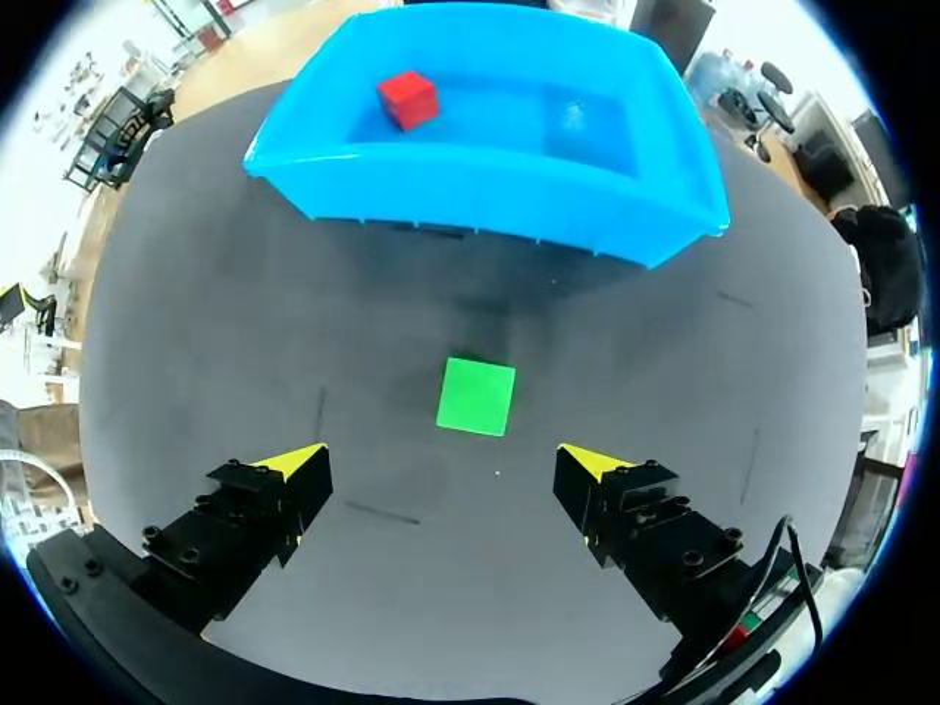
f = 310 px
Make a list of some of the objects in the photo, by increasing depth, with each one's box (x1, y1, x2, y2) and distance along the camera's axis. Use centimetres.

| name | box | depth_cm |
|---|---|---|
| green cube | [436, 358, 516, 436] | 13.0 |
| red cube | [377, 70, 439, 131] | 15.1 |
| blue plastic bin | [244, 3, 730, 267] | 16.9 |

